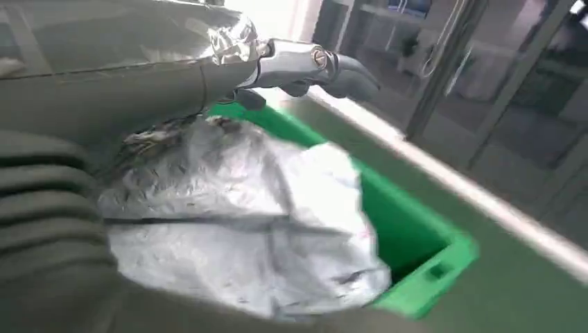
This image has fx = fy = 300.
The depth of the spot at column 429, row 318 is 0.3 meters.
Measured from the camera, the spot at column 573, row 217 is 2.0 meters away.
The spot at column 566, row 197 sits 2.1 meters from the camera.
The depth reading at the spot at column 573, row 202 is 2.0 meters.
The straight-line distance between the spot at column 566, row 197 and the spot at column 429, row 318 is 2.5 meters.
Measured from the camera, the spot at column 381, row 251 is 0.3 meters away.
